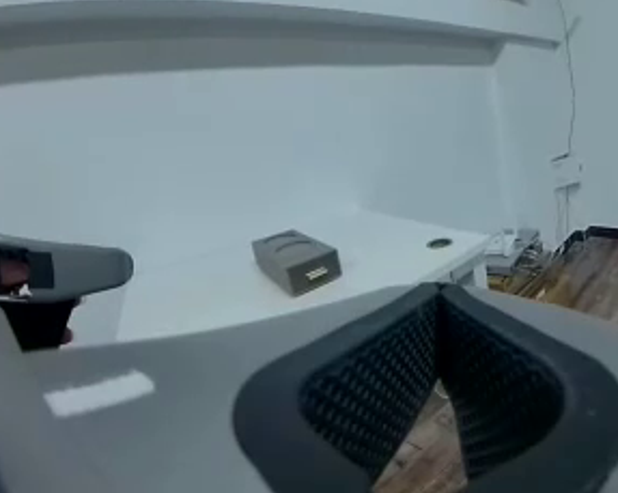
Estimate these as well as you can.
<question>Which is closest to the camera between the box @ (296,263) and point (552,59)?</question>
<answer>The box @ (296,263) is closest.</answer>
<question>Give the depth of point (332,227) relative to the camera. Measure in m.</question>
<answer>Maybe 1.128 metres.</answer>
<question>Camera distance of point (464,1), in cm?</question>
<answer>The camera is 104.7 centimetres from point (464,1).</answer>
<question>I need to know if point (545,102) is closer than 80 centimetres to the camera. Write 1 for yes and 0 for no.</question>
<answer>0</answer>
